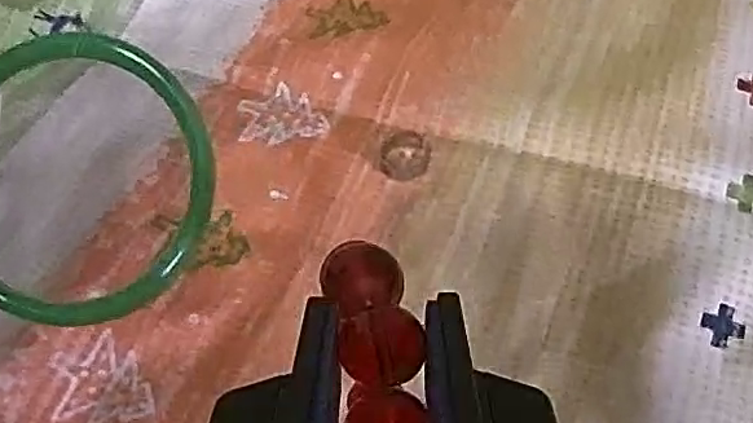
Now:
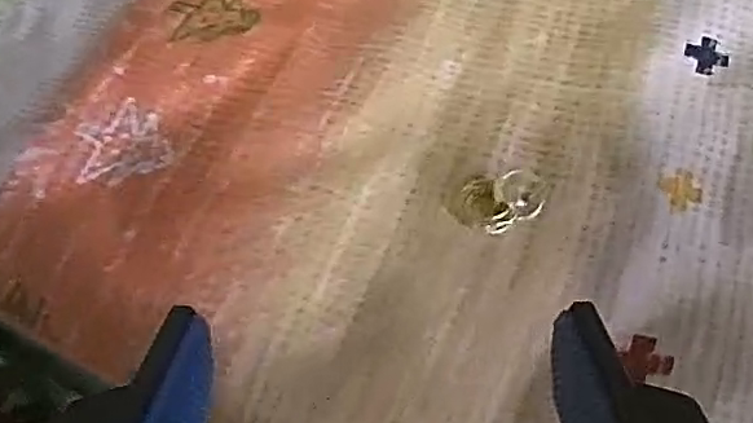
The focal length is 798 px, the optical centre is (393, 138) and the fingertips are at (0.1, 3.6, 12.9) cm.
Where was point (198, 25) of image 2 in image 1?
[181, 248]
